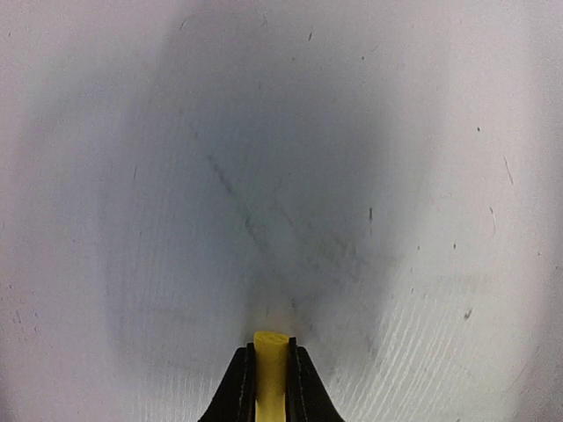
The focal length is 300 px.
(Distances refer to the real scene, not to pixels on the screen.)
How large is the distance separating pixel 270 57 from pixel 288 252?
2.62 inches

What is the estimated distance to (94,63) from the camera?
3.75 inches

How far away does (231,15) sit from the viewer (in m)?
0.093

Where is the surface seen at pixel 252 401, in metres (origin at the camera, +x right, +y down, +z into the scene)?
(-0.005, 0.048, 0.063)

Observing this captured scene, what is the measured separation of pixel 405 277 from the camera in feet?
0.324

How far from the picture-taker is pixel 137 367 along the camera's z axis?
0.102 metres

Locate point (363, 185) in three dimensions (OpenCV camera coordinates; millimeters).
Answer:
(30, -7, 97)

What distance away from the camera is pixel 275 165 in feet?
0.315

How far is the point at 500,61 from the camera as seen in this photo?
94 mm

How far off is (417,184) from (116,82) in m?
0.116

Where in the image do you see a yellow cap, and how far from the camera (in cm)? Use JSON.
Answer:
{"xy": [271, 374], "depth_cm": 8.5}

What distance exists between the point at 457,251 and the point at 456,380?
0.208 feet

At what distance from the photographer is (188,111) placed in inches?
3.80

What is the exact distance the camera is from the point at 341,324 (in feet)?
0.326

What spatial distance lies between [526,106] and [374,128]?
8.1 cm
